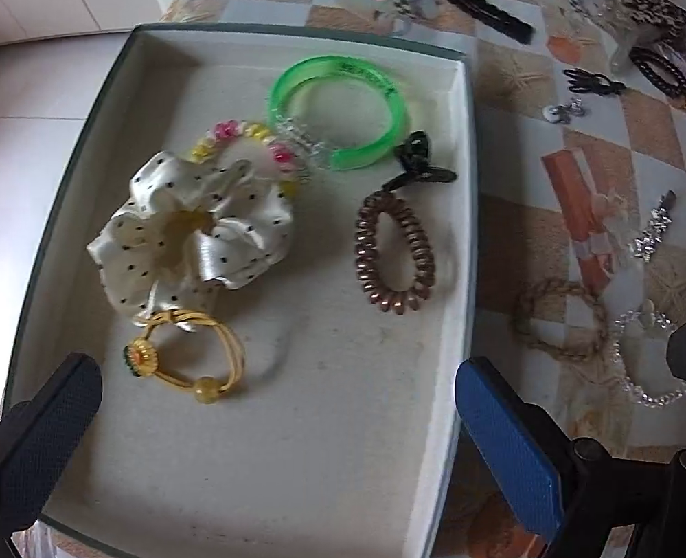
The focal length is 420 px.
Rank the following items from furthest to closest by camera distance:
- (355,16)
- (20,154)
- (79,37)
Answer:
(79,37)
(20,154)
(355,16)

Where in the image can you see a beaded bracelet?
(239, 129)

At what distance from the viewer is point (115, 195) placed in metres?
0.21

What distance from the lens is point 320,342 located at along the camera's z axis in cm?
20.4

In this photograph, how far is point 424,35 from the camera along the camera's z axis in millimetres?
263

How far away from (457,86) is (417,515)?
23.4 cm

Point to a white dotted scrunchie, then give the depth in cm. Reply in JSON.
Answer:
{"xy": [196, 239], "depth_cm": 18.0}

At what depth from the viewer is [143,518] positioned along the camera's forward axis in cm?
17.6

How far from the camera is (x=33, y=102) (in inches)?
34.36

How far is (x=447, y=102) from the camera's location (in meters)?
0.24

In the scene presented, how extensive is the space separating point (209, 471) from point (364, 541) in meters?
0.08

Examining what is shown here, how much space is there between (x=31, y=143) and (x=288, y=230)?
1070 millimetres

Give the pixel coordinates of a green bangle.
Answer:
(340,108)

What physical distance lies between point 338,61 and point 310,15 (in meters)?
0.07

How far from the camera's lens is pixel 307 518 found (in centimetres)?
18.4

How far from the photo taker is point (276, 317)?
0.20 metres

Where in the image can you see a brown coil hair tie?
[395, 253]

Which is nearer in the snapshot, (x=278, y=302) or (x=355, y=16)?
(x=278, y=302)

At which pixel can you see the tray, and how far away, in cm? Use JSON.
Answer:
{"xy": [466, 205], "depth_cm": 20.3}

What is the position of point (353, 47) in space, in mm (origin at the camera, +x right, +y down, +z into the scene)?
(10, -135, 224)

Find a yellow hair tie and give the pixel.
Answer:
(189, 356)

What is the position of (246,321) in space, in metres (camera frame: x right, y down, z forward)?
(-0.046, 0.021, 0.203)

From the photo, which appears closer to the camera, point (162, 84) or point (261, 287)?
point (261, 287)
